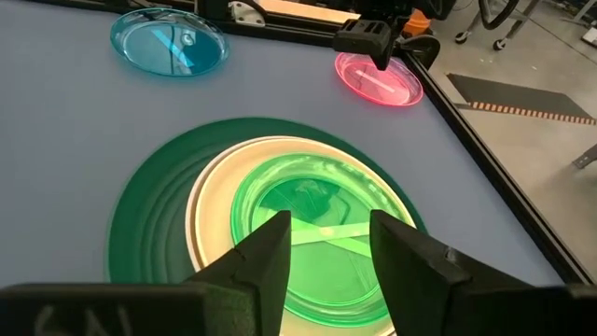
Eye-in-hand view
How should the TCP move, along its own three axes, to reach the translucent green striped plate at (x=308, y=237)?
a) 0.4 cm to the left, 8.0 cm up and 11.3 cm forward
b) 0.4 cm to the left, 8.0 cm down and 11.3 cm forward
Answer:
b) 0.4 cm to the left, 8.0 cm down and 11.3 cm forward
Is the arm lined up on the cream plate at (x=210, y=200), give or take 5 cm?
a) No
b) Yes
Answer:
a) No
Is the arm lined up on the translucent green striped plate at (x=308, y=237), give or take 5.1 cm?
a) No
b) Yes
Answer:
a) No
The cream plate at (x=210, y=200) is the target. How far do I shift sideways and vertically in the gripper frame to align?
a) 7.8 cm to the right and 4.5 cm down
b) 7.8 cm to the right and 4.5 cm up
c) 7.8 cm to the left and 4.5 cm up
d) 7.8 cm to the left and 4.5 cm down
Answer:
d) 7.8 cm to the left and 4.5 cm down
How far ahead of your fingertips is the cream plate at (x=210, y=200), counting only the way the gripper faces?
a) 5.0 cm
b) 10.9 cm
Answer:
b) 10.9 cm
